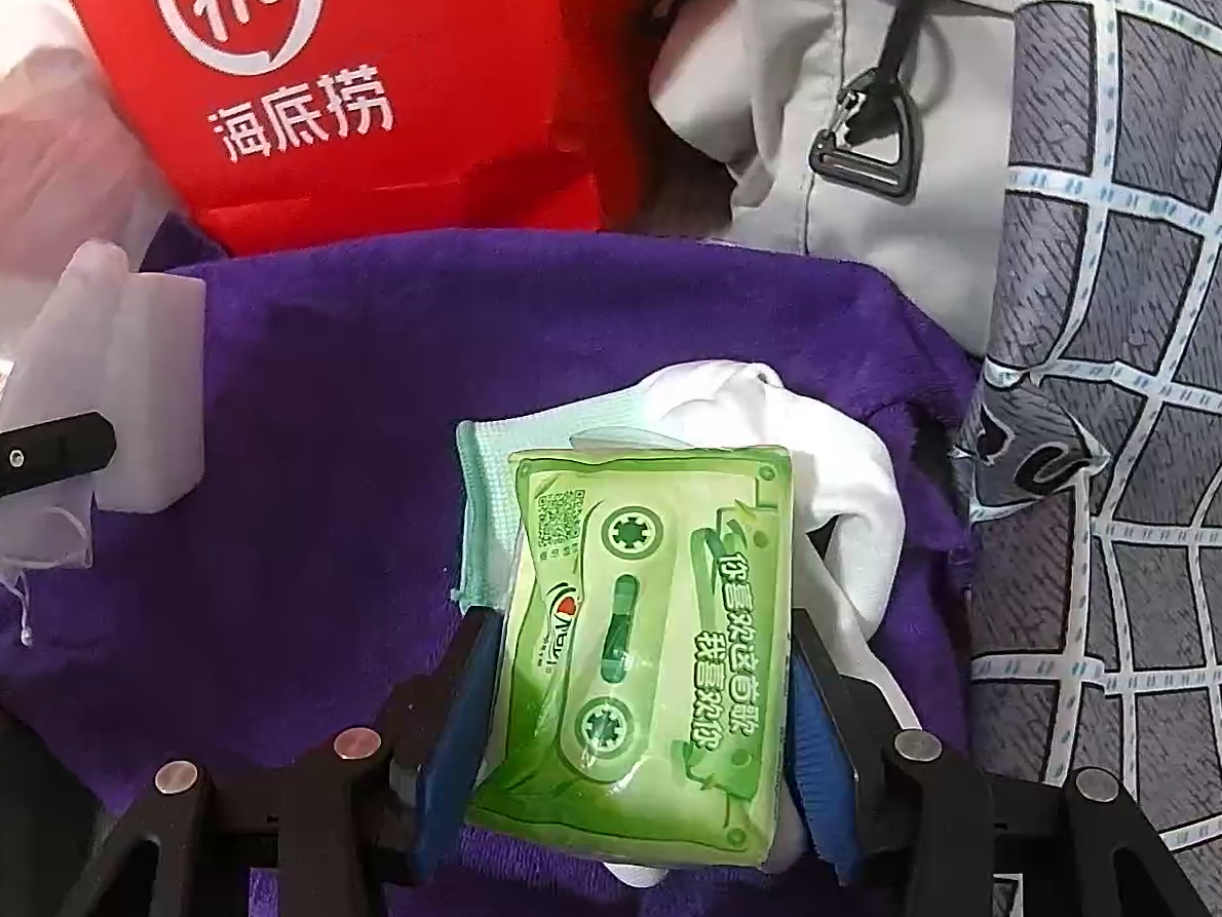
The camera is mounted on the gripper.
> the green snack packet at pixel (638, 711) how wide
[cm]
4.7
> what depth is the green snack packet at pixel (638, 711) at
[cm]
9.5
